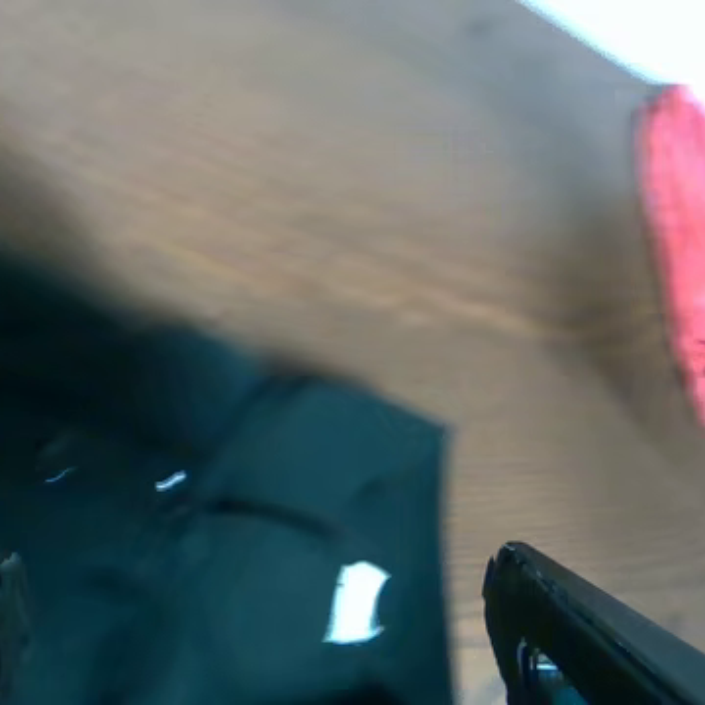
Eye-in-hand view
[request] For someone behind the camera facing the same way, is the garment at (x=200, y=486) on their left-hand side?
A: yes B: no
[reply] A
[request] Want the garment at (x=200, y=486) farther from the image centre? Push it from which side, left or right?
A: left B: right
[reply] B
